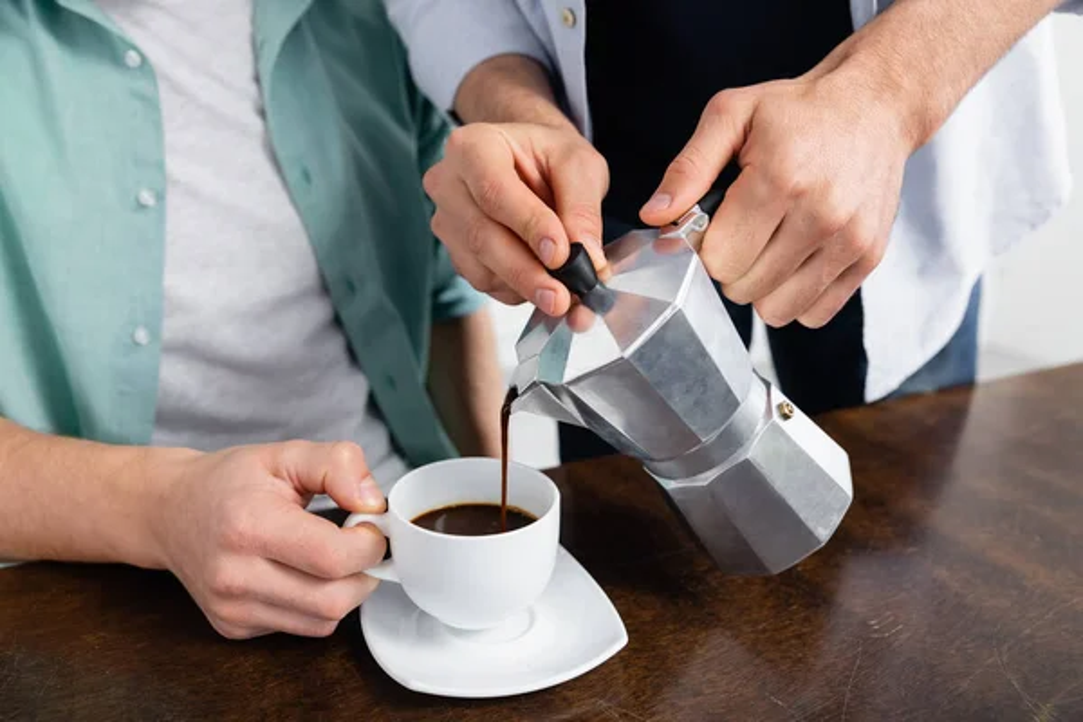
<question>What's the distance from my viewpoint to the aluminum coffee pot, in centimeters?</question>
<answer>79.6</answer>
<question>how wide the white coffee cup is, in centimeters?</question>
<answer>8.4</answer>
<question>Depth estimate for the white saucer, please. (in centimeters)</question>
<answer>82.9</answer>
<question>So how long's the white saucer, in centimeters?</question>
<answer>12.8</answer>
